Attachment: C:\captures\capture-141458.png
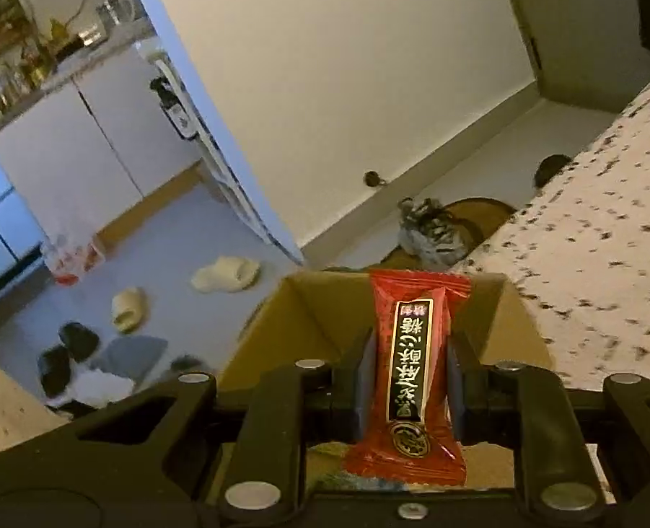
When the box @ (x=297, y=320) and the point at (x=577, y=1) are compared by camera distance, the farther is the point at (x=577, y=1).
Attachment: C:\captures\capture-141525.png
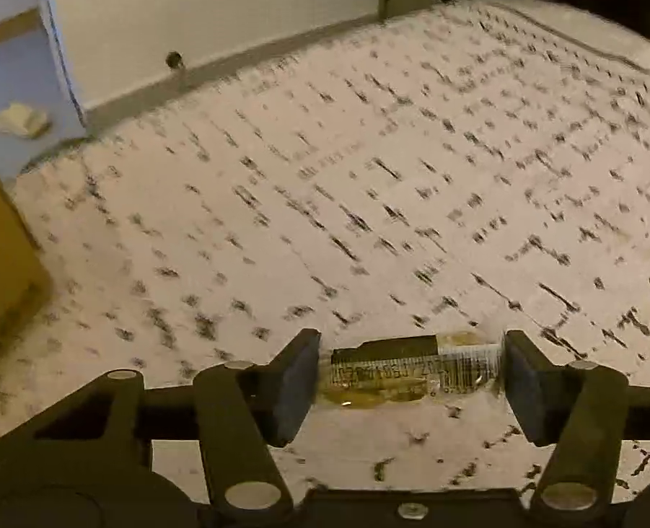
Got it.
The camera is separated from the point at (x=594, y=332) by 22cm.
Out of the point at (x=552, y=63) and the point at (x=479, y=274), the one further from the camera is the point at (x=552, y=63).
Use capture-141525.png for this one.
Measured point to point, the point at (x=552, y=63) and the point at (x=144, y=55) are 113cm apart.
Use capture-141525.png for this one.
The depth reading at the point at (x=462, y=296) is 25cm.
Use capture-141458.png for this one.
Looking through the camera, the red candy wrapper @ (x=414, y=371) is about 12cm away.
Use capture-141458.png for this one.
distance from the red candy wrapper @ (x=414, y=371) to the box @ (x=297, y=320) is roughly 23cm
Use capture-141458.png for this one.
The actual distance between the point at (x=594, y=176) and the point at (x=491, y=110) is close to 118cm.
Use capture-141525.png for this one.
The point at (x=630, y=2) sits 40cm from the camera.
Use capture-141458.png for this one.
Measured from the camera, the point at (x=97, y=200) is 231cm away.
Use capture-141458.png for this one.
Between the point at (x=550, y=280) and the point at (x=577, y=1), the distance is 121cm.
